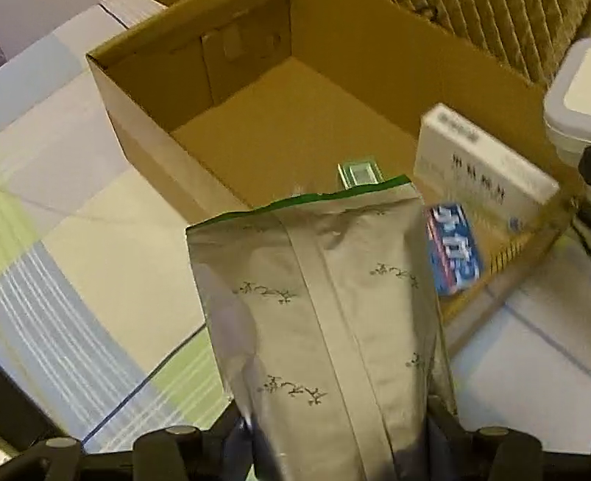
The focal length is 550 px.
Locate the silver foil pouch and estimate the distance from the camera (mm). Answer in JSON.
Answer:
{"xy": [330, 335], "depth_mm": 120}

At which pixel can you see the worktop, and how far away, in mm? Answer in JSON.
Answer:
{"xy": [57, 276], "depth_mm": 435}

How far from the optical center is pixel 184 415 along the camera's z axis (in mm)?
375

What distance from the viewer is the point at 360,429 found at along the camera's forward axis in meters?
0.115

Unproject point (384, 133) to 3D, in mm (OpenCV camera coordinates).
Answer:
(82, -101, 510)

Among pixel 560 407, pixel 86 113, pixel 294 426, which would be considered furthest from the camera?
pixel 86 113

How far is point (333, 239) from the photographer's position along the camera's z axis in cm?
12.7

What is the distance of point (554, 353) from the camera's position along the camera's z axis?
0.430 metres

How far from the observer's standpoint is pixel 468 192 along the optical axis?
44.0cm

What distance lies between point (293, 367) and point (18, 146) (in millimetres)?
506

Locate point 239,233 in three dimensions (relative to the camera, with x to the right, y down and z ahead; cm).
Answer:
(-1.3, -0.2, 12.7)

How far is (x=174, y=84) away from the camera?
0.484 metres

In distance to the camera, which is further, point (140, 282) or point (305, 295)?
point (140, 282)

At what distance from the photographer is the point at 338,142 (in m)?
0.506

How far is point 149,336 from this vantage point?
1.349 ft

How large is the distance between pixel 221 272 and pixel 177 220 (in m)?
0.366

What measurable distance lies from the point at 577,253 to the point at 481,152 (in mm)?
174

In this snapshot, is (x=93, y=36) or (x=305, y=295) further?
(x=93, y=36)

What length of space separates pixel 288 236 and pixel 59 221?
403 millimetres
